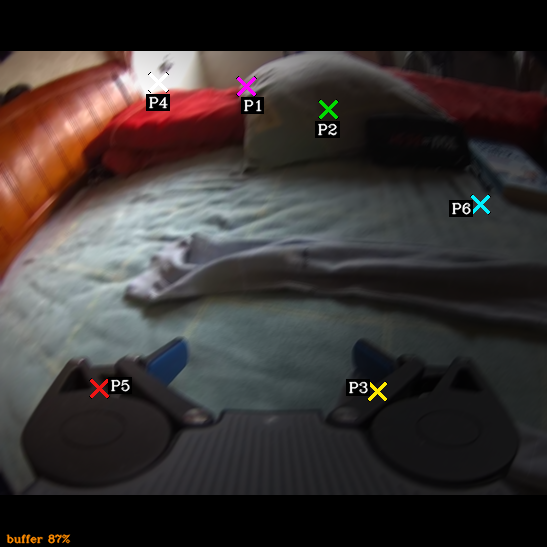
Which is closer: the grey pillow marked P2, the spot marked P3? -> the spot marked P3
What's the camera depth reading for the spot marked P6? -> 26.0 centimeters
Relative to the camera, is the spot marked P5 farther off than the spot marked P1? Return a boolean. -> false
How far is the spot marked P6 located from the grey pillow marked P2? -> 30.4 centimeters
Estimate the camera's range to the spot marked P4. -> 119.6 centimeters
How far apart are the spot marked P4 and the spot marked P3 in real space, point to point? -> 194.0 centimeters
